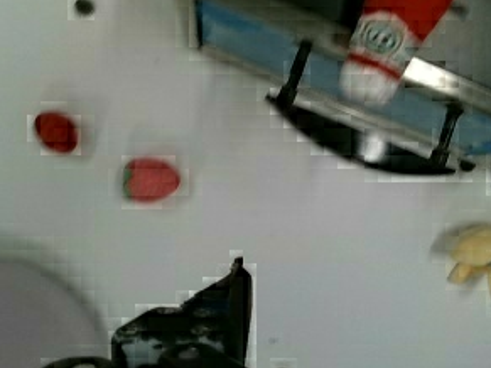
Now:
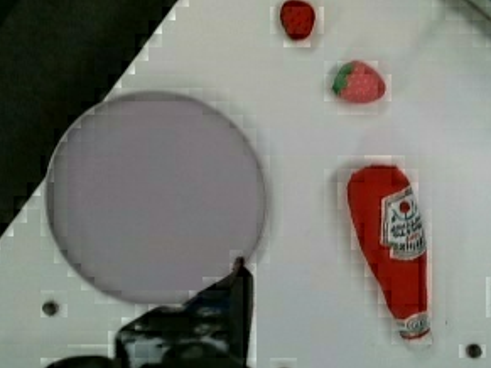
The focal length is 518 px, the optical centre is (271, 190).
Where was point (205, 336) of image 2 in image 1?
on the gripper
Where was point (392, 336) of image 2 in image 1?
out of view
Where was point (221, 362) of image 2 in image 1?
on the gripper
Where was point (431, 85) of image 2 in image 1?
out of view
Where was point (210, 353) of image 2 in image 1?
on the gripper
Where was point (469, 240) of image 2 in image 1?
out of view
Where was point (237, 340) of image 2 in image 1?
on the gripper
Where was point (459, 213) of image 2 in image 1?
out of view
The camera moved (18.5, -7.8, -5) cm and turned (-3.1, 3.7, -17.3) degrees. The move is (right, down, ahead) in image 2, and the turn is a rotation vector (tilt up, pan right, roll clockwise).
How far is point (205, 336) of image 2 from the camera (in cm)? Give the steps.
In image 1: it moves with the camera, so can't triangulate
Estimated depth: about 11.1 cm
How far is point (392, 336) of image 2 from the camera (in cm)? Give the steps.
In image 1: out of view, so can't triangulate
Estimated depth: about 51.8 cm
